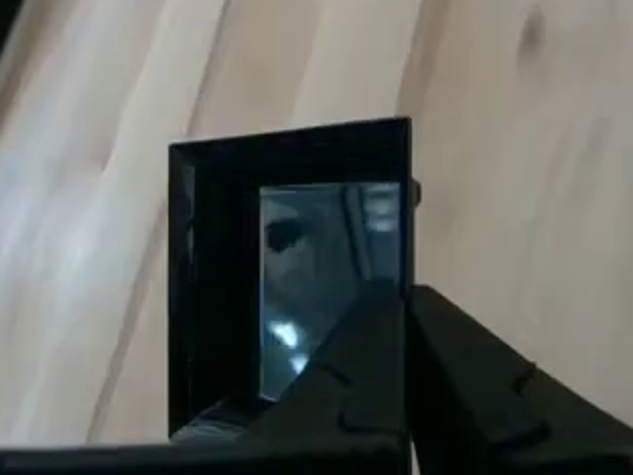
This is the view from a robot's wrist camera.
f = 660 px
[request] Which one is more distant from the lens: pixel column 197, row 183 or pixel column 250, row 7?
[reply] pixel column 250, row 7
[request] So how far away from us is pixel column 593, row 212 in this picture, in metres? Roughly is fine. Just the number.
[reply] 0.29
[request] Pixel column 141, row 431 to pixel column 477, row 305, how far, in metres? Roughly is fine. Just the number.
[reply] 0.19
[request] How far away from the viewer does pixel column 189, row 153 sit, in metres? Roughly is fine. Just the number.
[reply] 0.13
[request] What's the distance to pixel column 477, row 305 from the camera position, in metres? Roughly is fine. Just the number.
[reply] 0.30
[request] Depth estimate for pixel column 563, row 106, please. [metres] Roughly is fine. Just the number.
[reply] 0.30
